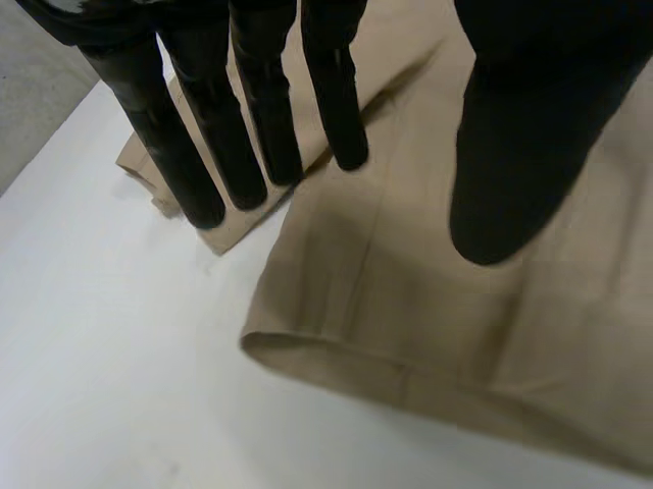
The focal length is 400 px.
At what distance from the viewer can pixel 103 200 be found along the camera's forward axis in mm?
455

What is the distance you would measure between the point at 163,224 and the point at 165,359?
0.439ft

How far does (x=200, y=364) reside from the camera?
0.960 ft

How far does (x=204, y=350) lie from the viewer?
0.971ft

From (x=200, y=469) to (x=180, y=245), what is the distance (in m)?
0.186

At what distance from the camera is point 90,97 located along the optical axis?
0.627 metres

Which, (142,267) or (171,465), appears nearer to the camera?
(171,465)

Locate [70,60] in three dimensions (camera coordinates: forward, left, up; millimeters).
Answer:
(610, 394, 289)

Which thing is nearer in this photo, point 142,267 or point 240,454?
point 240,454

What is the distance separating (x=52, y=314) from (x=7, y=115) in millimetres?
365

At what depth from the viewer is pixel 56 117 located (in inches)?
24.35

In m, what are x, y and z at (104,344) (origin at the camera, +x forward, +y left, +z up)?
(0.349, 0.195, -0.085)

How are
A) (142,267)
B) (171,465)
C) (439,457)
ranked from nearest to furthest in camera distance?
(439,457), (171,465), (142,267)

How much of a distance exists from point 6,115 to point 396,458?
2.278 ft

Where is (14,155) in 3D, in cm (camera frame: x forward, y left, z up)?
(59.7, 47.0, 14.0)

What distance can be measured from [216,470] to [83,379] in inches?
6.85

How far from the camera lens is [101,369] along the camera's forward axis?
33.8cm

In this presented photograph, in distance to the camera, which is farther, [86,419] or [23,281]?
[23,281]

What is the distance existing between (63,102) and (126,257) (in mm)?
396

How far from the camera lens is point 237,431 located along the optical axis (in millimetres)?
252

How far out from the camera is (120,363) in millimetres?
331

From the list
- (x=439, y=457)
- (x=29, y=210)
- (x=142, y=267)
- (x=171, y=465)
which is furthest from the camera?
(x=29, y=210)

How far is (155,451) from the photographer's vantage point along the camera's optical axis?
10.92 inches
